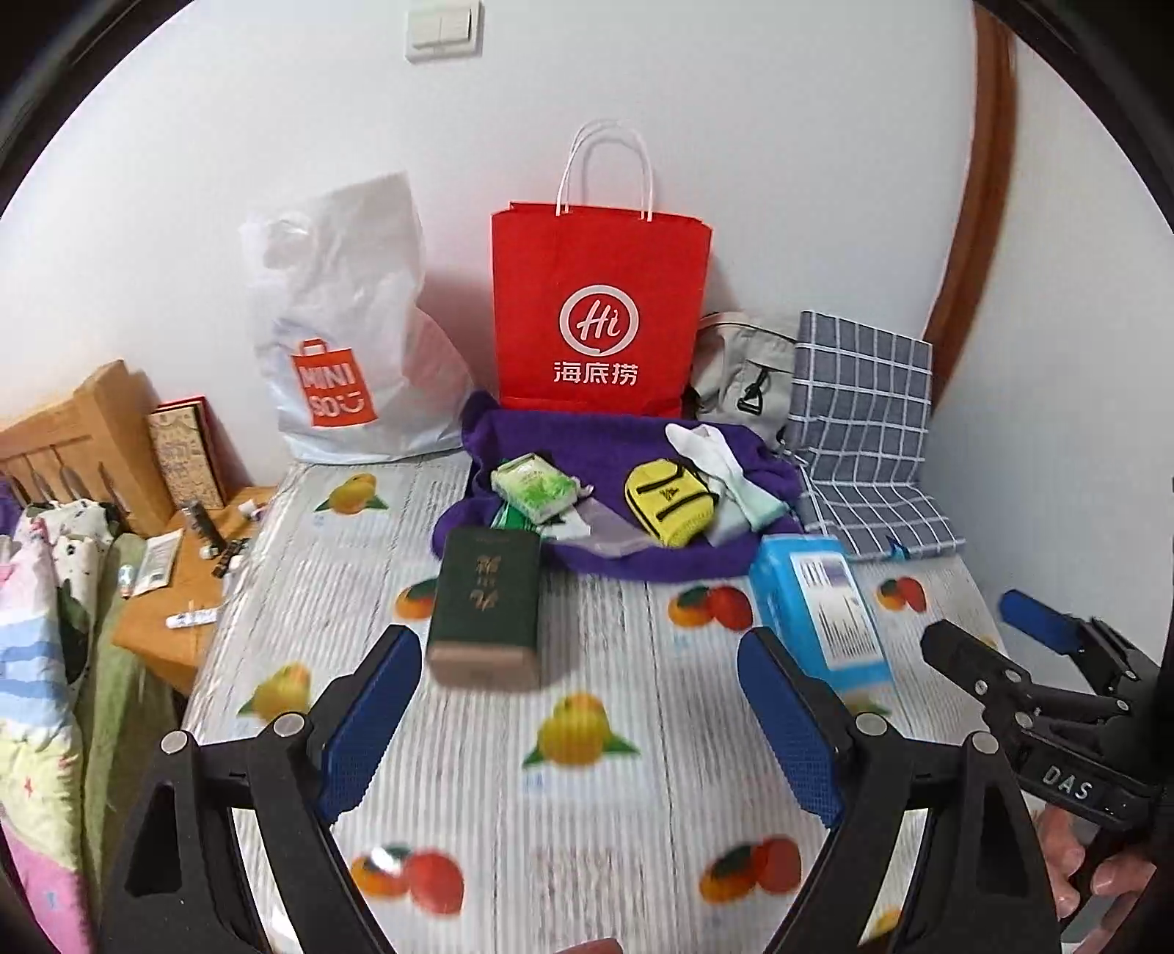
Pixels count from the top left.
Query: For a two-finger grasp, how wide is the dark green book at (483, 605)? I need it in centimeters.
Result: 7.7 cm, roughly.
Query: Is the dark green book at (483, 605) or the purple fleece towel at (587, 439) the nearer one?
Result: The dark green book is the nearer one.
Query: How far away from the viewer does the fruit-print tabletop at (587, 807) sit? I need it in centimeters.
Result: 27.1 cm, roughly.
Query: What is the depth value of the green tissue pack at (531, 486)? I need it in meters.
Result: Looks like 0.430 m.
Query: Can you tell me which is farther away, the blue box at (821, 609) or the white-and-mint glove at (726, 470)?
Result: the white-and-mint glove
